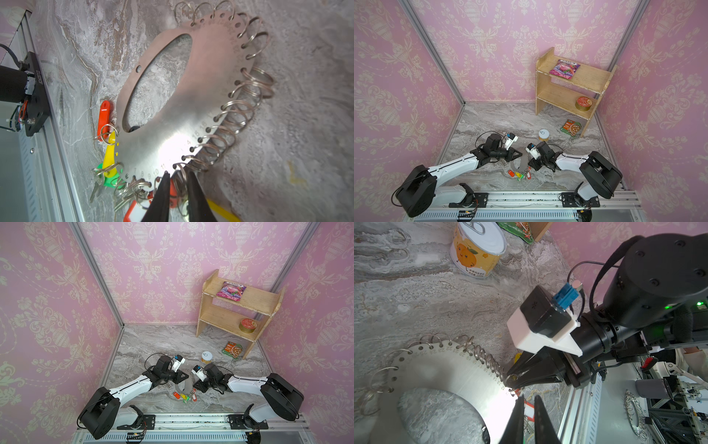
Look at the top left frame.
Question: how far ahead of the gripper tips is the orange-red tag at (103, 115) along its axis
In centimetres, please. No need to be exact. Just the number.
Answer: 8

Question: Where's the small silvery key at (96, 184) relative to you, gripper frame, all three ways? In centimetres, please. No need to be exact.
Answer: left by 10; down by 6; forward by 4

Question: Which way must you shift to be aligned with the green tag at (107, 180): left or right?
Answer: left

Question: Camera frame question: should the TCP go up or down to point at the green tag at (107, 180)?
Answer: down

